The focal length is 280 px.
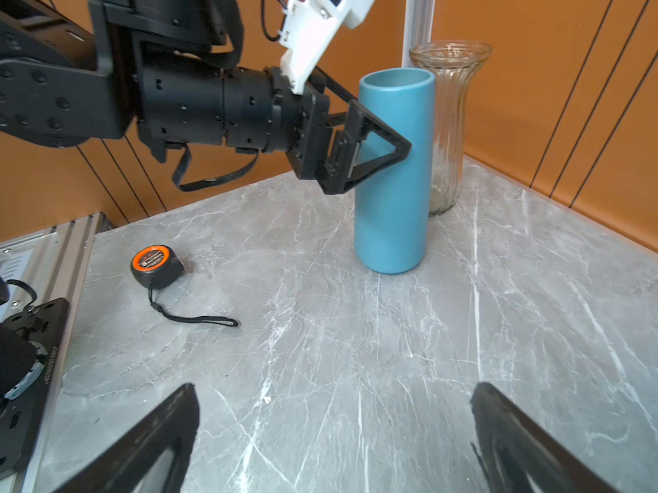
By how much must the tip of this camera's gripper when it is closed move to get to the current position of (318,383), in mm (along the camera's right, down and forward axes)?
(-12, 83, 190)

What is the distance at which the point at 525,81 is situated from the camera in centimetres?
46.0

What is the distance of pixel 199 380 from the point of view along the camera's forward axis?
300 mm

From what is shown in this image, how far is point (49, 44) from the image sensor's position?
0.488 feet

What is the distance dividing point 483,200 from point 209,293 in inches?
17.98

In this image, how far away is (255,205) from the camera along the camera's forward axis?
20.43 inches

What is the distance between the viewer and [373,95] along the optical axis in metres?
0.246

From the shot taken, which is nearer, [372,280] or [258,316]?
[258,316]

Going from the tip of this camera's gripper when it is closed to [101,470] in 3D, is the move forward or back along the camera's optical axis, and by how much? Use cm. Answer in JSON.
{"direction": "back", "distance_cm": 3.2}

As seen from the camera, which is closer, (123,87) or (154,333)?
(123,87)

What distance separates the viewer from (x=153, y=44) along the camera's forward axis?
168 mm

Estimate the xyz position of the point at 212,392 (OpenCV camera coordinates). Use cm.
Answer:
(-11.9, 13.9, 29.0)

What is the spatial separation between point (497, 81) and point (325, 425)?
59.8cm

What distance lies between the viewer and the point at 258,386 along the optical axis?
289mm

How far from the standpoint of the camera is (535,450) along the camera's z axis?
0.066m

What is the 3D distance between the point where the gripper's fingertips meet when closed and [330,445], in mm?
192

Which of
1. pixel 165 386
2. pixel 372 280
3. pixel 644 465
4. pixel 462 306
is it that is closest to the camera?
pixel 644 465

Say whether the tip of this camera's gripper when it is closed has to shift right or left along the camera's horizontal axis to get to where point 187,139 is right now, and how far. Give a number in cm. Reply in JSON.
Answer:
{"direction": "left", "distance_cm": 10.2}

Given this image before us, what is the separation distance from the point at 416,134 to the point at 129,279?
0.430m

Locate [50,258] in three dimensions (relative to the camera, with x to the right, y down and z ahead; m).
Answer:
(-0.457, 0.017, 0.464)

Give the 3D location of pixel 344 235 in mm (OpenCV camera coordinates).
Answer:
(24, -18, 439)

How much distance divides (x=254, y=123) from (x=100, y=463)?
0.634ft

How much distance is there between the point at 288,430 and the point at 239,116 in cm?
25.5

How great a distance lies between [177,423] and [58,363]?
0.371 metres

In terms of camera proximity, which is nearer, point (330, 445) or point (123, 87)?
point (123, 87)

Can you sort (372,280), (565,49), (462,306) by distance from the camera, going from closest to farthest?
(462,306)
(372,280)
(565,49)

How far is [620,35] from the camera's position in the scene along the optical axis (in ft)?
1.124
